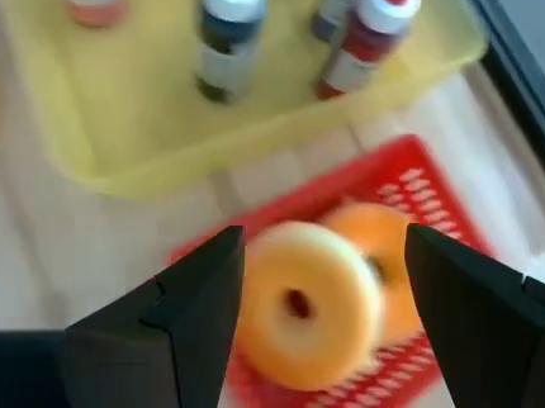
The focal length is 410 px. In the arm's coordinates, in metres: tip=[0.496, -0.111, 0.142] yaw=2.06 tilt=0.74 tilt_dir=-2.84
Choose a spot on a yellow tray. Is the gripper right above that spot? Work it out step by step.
Yellow tray: at (146, 117)
Going straight down, the gripper lands at: (284, 285)
Offset right in the image ≈ -0.085 m
Offset up in the image ≈ 0.105 m
Image right, in the arm's axes = (cos(yaw), sin(yaw)) = (cos(2.06), sin(2.06)) = (-0.470, 0.883)
Image up, in the arm's axes = (-sin(yaw), cos(yaw)) = (-0.883, -0.470)
Move = offset right × image right + offset up × image up = -0.085 × (-0.470, 0.883) + 0.105 × (-0.883, -0.470) = (-0.053, -0.124) m
Goal = tip + move = (0.496, -0.111) + (-0.053, -0.124) = (0.443, -0.235) m
Distance to move = √((-0.053)² + (-0.124)²) = 0.135 m
Lined up (within 0.02 m)? 0.135 ≥ 0.02, so no
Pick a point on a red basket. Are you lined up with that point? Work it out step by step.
Red basket: at (425, 186)
Going straight down, the gripper lands at: (284, 285)
Offset right in the image ≈ 0.083 m
Offset up in the image ≈ 0.059 m
Image right, in the arm's axes = (cos(yaw), sin(yaw)) = (cos(2.06), sin(2.06)) = (-0.470, 0.883)
Image up, in the arm's axes = (-sin(yaw), cos(yaw)) = (-0.883, -0.470)
Move = offset right × image right + offset up × image up = 0.083 × (-0.470, 0.883) + 0.059 × (-0.883, -0.470) = (-0.091, 0.046) m
Goal = tip + move = (0.496, -0.111) + (-0.091, 0.046) = (0.405, -0.065) m
Distance to move = √((-0.091)² + 0.046²) = 0.102 m
Lined up (within 0.02 m)? 0.102 ≥ 0.02, so no
